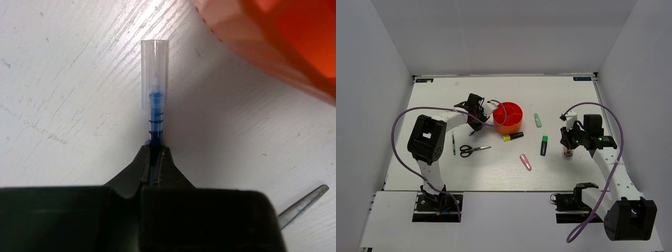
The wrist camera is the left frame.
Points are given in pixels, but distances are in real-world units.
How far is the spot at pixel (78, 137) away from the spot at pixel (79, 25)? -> 7.5 centimetres.
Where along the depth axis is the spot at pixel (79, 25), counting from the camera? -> 12.1 centimetres.
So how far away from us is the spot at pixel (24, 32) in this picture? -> 12.6 centimetres.
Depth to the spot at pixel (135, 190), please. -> 7.3 centimetres.
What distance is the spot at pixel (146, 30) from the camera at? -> 11.8 centimetres.
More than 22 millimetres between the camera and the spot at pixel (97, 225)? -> Yes.
